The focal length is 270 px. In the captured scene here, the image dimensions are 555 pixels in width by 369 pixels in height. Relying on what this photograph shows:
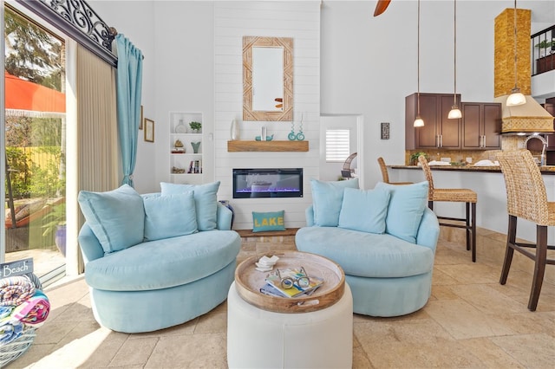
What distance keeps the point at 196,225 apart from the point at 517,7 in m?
6.74

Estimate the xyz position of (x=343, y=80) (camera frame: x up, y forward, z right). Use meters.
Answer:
(1.83, 4.76, 1.17)

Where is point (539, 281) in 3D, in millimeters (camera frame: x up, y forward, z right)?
(-689, 1915, 1869)

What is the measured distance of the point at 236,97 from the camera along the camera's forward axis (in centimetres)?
434

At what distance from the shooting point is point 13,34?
199 cm

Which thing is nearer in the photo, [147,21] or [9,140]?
[9,140]

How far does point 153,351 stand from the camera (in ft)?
5.08

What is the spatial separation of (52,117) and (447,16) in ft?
20.4

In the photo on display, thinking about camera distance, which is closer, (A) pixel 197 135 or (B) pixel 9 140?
(B) pixel 9 140

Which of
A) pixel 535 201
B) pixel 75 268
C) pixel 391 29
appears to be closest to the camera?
pixel 535 201

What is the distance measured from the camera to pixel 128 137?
10.5ft

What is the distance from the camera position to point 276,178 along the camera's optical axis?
4.45 metres

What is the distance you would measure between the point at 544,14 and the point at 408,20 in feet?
9.45

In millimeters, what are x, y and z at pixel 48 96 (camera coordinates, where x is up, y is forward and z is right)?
(757, 2312, -1974)

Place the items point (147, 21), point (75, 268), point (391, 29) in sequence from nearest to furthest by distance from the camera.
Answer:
point (75, 268), point (147, 21), point (391, 29)

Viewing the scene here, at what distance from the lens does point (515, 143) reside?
17.1 ft

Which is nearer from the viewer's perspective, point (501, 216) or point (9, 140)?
point (9, 140)

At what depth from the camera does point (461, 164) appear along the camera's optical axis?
475cm

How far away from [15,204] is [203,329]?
1.73 m

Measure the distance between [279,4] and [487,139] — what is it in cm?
443

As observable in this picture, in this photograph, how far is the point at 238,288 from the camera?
1.36 meters

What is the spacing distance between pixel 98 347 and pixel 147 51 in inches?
158

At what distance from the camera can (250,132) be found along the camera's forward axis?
4.38 meters
